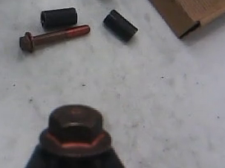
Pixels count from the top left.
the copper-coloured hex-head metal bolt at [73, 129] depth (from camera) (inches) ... 4.2
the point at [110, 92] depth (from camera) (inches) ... 15.6
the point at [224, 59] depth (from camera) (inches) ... 17.8
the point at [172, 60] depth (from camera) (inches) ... 17.0
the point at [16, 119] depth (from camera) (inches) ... 14.1
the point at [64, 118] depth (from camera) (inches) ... 4.3
